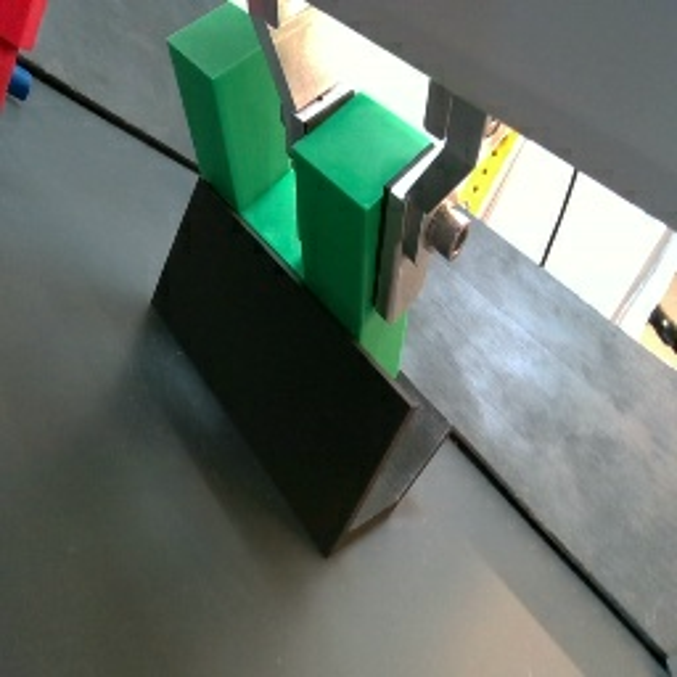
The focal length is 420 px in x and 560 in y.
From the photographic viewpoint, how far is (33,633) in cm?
7.2

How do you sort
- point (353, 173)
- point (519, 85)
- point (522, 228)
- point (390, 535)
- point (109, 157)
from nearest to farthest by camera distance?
1. point (519, 85)
2. point (353, 173)
3. point (390, 535)
4. point (109, 157)
5. point (522, 228)

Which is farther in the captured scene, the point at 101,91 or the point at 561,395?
the point at 101,91

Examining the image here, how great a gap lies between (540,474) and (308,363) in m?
0.265

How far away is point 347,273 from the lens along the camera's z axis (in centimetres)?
13.0

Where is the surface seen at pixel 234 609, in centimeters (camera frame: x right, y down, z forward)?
(-2.4, 5.0, 10.1)

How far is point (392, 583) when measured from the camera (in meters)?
0.150

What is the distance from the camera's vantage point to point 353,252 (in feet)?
0.401

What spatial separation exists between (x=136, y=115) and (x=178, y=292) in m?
0.319

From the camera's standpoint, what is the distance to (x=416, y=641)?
13.5cm

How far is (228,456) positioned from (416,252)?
8.2 cm

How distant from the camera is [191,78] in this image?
0.490 ft

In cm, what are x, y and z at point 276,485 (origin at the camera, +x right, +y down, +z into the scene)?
(-1.9, 3.9, 14.9)

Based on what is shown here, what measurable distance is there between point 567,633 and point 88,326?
25.1 cm

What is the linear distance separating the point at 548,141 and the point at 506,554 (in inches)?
8.70

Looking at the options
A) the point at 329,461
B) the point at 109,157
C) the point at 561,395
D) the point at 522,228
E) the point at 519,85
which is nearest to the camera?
the point at 519,85

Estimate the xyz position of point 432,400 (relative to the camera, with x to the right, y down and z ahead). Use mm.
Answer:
(89, 39, 361)

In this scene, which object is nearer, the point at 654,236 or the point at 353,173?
the point at 353,173

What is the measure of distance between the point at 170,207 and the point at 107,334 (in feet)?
0.643

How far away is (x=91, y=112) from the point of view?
1.261 ft

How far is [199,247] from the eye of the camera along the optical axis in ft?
0.575

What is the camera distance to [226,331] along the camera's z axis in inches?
6.50

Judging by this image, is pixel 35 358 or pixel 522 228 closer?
pixel 35 358
